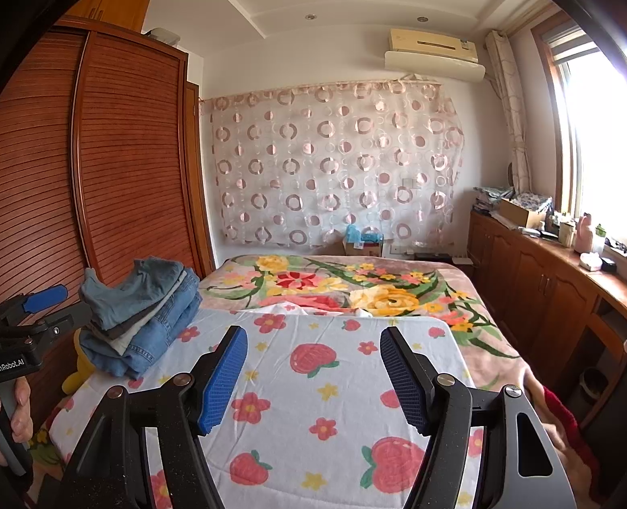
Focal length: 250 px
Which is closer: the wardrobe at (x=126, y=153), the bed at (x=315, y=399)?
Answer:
I'd say the bed.
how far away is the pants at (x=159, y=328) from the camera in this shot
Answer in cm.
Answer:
43.2cm, roughly.
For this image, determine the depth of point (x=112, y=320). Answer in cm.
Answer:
Maybe 34.7cm.
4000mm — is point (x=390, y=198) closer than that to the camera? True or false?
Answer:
True.
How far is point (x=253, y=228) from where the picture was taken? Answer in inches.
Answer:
Roughly 91.5in from the viewpoint.
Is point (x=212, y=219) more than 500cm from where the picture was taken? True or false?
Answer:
False.
